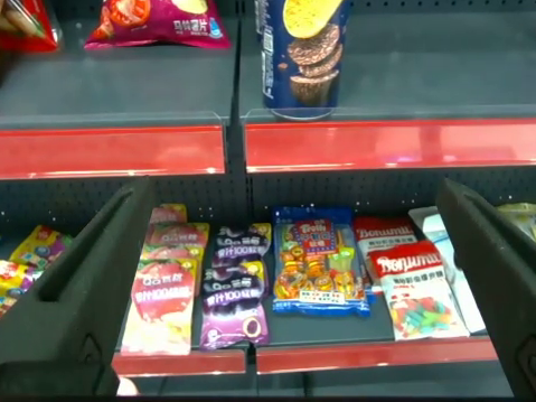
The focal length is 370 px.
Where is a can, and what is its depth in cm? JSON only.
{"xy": [304, 26], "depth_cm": 25.4}
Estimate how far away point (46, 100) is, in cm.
33.3
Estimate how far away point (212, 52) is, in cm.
41.8
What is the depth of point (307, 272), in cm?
64.5
